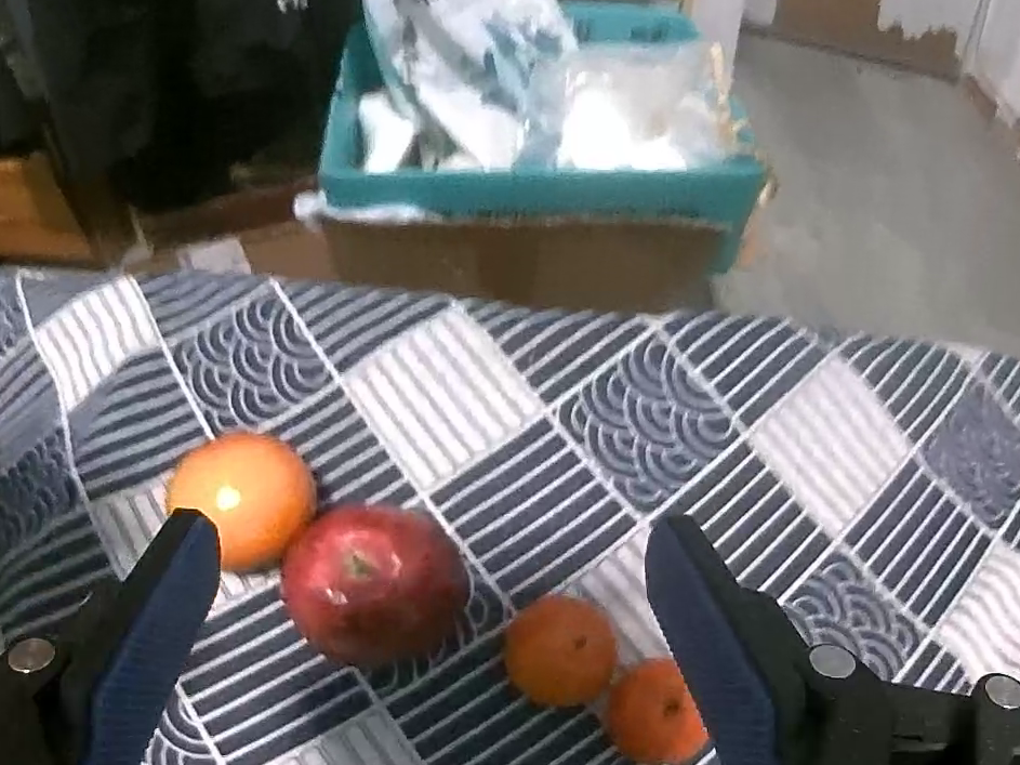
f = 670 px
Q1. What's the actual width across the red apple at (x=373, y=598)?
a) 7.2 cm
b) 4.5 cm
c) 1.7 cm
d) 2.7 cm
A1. a

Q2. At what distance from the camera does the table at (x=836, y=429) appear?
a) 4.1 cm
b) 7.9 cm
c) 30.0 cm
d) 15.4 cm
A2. c

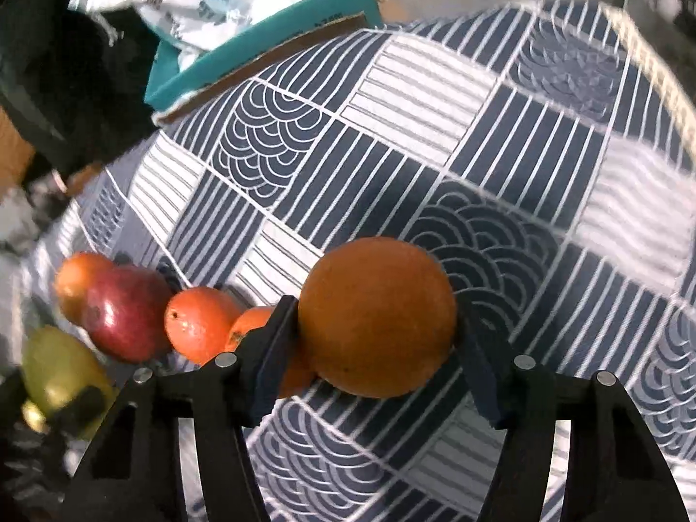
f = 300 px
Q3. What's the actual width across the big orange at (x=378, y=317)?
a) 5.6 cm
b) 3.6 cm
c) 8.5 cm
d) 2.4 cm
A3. a

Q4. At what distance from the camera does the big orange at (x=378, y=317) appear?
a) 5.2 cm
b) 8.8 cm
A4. b

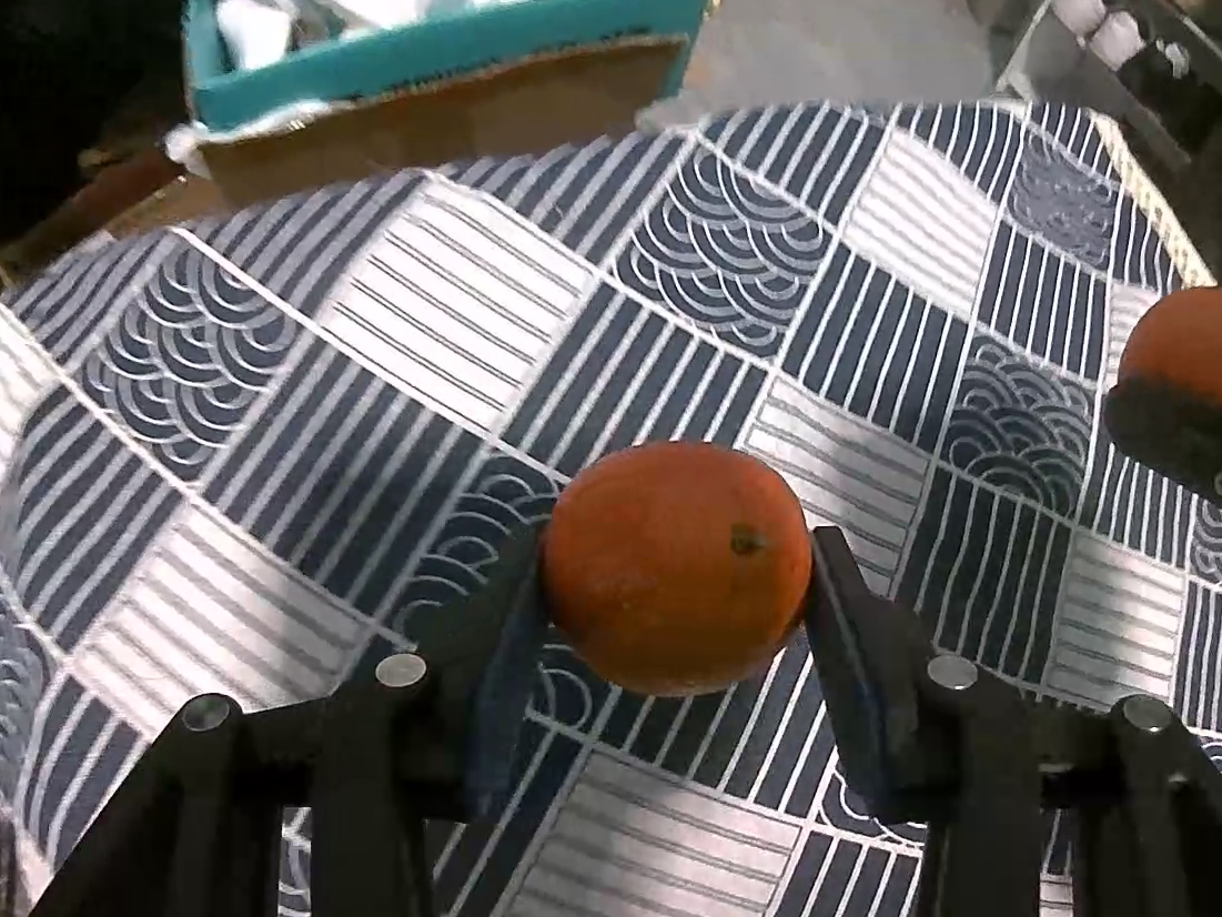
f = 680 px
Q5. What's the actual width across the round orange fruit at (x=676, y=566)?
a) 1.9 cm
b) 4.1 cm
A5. b

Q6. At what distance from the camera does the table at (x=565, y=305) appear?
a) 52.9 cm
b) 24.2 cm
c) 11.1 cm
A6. b

